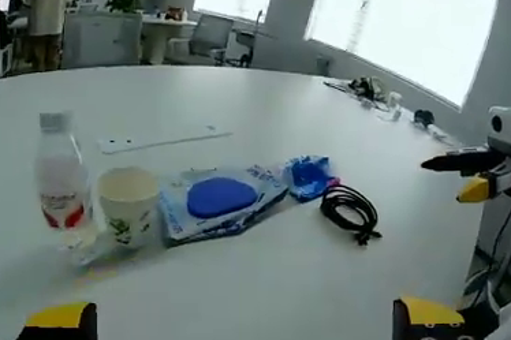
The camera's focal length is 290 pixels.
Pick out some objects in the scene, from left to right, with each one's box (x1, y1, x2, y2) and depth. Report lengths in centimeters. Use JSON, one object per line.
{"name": "clear plastic bottle", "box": [36, 112, 97, 265], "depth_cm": 21.1}
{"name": "office chair", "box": [61, 11, 142, 70], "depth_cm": 130.2}
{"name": "paper cup", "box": [97, 167, 158, 249], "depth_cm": 29.8}
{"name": "blue wet wipes pack", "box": [158, 165, 288, 244], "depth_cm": 39.2}
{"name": "office chair", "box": [165, 14, 234, 66], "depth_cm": 289.6}
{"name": "black coiled cable", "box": [320, 184, 381, 246], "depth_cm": 49.8}

